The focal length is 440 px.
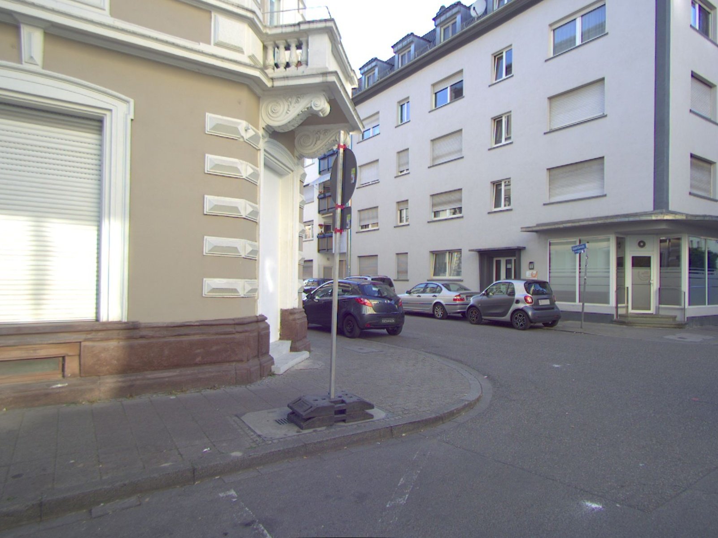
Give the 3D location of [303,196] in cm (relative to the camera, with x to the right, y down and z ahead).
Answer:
(-110, -136, 861)

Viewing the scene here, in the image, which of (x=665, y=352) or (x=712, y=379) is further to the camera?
(x=665, y=352)

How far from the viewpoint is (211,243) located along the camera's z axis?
19.5 feet

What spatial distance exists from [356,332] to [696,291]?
1260cm

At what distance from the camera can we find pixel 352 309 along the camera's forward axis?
11.1 metres

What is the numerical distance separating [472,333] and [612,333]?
411cm

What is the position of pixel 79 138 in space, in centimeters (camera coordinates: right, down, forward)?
(-343, -153, 533)

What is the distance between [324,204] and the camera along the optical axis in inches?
1219

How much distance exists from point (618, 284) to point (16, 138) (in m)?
17.2

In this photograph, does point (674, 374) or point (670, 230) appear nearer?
point (674, 374)

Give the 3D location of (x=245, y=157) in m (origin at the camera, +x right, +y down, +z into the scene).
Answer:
(-1.63, -1.54, 6.31)

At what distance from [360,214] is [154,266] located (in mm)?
22726

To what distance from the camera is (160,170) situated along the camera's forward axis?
18.3 feet

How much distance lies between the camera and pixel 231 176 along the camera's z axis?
20.2ft

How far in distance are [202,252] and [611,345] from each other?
8849 millimetres

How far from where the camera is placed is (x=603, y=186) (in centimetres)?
1567

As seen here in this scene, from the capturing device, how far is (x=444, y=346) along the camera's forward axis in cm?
979

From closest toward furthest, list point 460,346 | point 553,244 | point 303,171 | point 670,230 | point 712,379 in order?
point 712,379
point 303,171
point 460,346
point 670,230
point 553,244

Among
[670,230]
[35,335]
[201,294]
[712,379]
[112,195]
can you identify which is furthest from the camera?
[670,230]

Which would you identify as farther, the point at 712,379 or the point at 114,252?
the point at 712,379

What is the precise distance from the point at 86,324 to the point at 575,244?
538 inches

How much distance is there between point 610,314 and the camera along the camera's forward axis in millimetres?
15467

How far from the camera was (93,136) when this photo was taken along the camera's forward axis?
548cm
